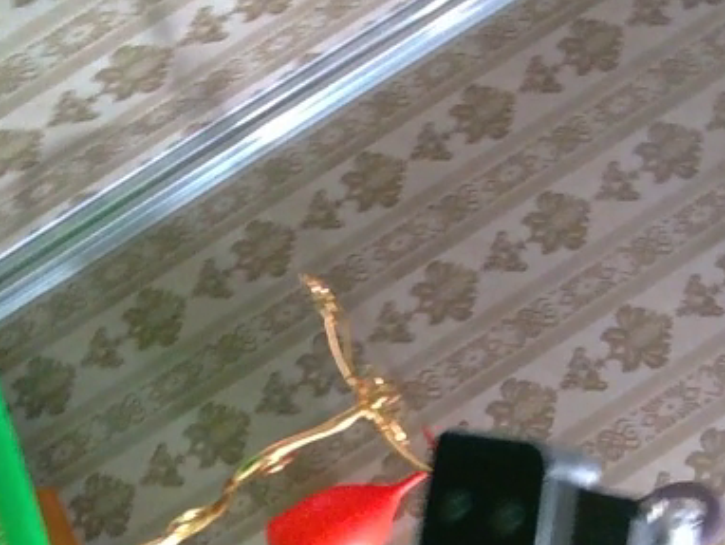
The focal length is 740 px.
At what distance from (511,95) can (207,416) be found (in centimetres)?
45.6

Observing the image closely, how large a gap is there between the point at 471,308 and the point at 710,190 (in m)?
0.268

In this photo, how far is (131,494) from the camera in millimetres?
747

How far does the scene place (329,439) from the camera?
726mm

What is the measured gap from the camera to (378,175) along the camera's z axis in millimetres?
784

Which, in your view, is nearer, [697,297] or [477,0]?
[697,297]

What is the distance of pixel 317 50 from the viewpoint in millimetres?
775

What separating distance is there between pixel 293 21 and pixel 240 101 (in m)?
0.107

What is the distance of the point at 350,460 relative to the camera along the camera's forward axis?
0.717 meters

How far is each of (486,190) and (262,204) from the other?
0.235 m

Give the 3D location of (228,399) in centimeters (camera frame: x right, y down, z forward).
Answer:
(-13.4, 12.9, 75.4)

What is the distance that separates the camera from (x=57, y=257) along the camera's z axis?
797 millimetres

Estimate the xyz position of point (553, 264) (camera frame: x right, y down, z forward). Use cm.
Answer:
(19.1, -0.8, 72.9)

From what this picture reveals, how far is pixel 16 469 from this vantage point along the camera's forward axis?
1.675ft

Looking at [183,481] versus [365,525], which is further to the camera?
[183,481]

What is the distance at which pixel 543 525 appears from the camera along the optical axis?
174 millimetres

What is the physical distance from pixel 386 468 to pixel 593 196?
1.120ft

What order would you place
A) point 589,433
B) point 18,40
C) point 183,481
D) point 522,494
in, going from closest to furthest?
point 522,494 < point 18,40 < point 589,433 < point 183,481

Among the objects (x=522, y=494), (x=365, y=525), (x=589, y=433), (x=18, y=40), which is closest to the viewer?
(x=522, y=494)

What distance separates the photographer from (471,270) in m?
0.743

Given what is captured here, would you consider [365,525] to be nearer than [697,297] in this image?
Yes

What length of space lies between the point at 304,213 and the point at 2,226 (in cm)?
29.5

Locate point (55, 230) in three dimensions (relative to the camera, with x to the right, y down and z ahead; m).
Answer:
(-0.315, -0.042, 0.796)
